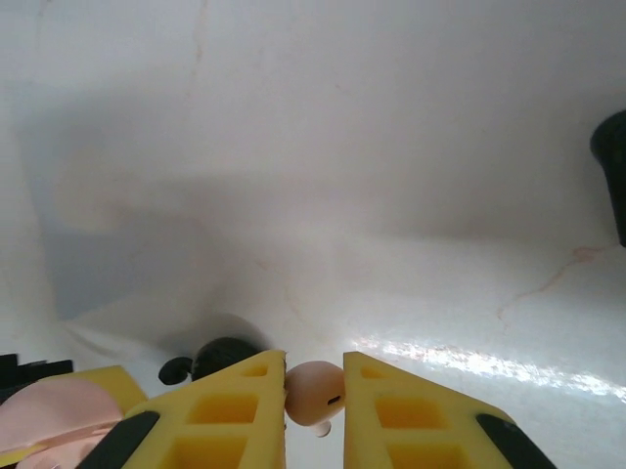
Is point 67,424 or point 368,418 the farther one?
point 67,424

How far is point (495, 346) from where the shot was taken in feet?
0.40

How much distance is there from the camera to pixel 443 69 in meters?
0.11

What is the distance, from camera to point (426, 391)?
7.1cm

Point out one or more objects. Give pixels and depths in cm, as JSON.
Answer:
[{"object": "earbud", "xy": [312, 390], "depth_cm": 8.8}]

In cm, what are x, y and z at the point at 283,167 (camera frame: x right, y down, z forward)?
(-1.1, -2.7, 15.6)

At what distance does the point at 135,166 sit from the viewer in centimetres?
21.8

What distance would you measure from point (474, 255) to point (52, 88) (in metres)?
0.28

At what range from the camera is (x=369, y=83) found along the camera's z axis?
128mm

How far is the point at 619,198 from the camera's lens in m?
0.09

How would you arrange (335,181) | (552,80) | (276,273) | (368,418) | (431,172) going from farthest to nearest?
1. (276,273)
2. (335,181)
3. (431,172)
4. (552,80)
5. (368,418)

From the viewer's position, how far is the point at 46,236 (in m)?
0.32

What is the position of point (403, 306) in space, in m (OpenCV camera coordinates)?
(0.033, 0.026, 0.137)

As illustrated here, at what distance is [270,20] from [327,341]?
130mm

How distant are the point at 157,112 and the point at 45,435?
149 mm

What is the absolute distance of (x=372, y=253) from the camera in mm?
140

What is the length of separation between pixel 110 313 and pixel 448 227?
0.817 ft

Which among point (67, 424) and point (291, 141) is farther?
point (291, 141)
